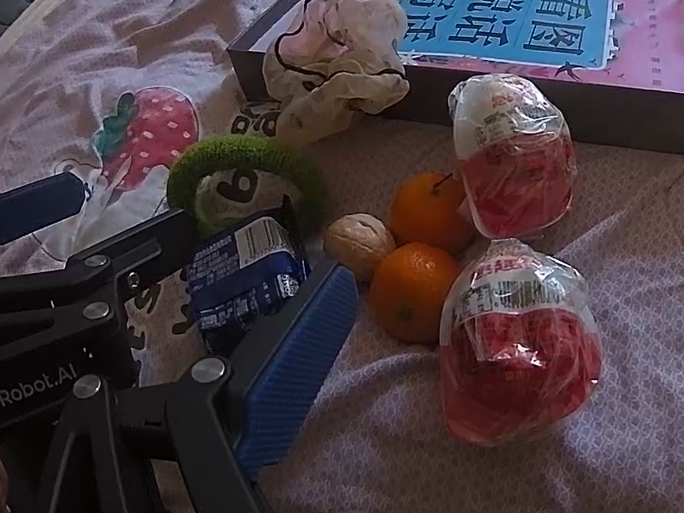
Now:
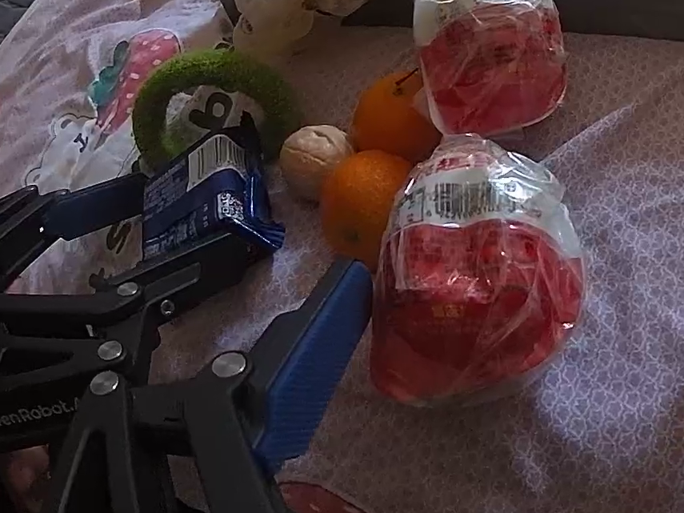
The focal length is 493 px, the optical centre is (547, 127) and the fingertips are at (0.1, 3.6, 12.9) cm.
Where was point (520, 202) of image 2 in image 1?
[562, 295]
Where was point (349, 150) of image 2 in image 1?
[390, 239]
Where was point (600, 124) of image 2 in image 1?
[601, 226]
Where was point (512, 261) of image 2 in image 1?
[562, 338]
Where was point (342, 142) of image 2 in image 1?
[383, 232]
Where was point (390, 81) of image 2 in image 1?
[425, 181]
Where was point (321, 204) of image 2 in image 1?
[372, 285]
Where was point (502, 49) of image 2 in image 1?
[533, 170]
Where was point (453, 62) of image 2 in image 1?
[493, 178]
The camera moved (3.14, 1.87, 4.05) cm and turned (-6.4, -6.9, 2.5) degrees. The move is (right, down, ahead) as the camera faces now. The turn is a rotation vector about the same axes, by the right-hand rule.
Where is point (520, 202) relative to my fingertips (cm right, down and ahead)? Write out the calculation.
In image 1: (562, 295)
Lens distortion: small
Corrected for the turn = (562, 295) rotated by (6.4, 6.9, -2.5) degrees = (627, 235)
Parallax in x = 627 - 520 = 107 px
Pixels from centre = 627 - 547 = 80 px
Depth = (focal length * move right - pixels from centre * move ahead) / parallax = (493 * 3.14 - 80 * 4.05) / 107 = (1548.02 - 324) / 107 = 1224.02 / 107 = 11.4 cm
Right of the camera = (x - centre x) * depth / focal length = (520 - 547) * 11.4 / 493 = -0.6 cm
Down from the camera = (y - centre y) * depth / focal length = (202 - 127) * 11.4 / 493 = 1.7 cm
Offset = (right, down, depth) - fingertips = (-0.6, 1.7, 11.4) - (0.1, 3.6, 12.9) = (-0.7, -1.9, -1.5) cm
Would closing now pinch that exact spot? no
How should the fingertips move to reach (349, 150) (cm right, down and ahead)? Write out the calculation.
In image 1: (390, 239)
Lens distortion: small
Corrected for the turn = (390, 239) rotated by (6.4, 6.9, -2.5) degrees = (459, 185)
Parallax in x = 459 - 349 = 110 px
Pixels from centre = 459 - 547 = -88 px
Depth = (focal length * move right - pixels from centre * move ahead) / parallax = (493 * 3.14 - (-88) * 4.05) / 110 = (1548.02 - (-356.4)) / 110 = 1904.42 / 110 = 17.3 cm
Right of the camera ≈ -7.4 cm
Down from the camera ≈ 0.8 cm
Offset = (right, down, depth) - fingertips = (-7.4, 0.8, 17.3) - (0.1, 3.6, 12.9) = (-7.5, -2.8, 4.4) cm
Would closing now pinch that exact spot? no
